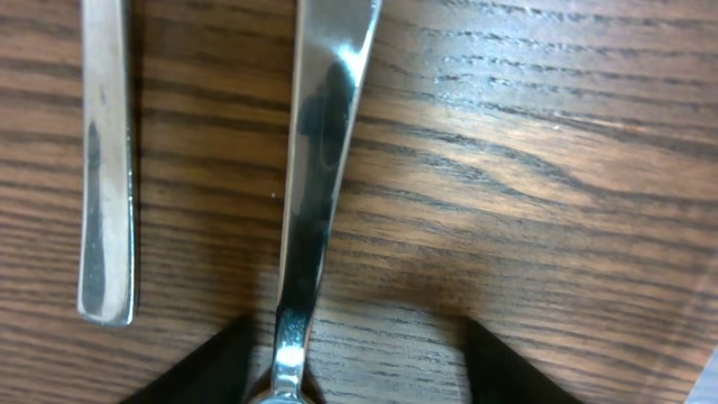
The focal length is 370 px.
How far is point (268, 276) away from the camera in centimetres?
9.1

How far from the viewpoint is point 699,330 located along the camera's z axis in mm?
95

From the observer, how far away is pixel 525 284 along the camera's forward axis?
3.58 inches

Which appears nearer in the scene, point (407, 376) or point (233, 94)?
point (233, 94)

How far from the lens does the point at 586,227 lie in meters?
0.086

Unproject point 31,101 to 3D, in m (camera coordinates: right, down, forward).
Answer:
(-0.071, -0.022, 0.078)

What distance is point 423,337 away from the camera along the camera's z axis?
96 millimetres

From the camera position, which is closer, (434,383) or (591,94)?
(591,94)

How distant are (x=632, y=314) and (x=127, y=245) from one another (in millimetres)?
128

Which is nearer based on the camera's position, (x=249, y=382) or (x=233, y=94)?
(x=233, y=94)

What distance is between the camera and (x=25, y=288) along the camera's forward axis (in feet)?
0.302

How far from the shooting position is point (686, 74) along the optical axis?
0.249 feet

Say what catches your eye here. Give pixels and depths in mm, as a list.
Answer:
- metal utensil handle [320,168]: 80 mm

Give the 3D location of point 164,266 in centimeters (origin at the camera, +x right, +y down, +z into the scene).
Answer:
(-4.9, 1.6, 9.0)

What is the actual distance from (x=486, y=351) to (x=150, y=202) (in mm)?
82

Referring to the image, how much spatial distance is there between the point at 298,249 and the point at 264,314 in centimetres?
2.2

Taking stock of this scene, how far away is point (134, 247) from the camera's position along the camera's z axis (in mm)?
87
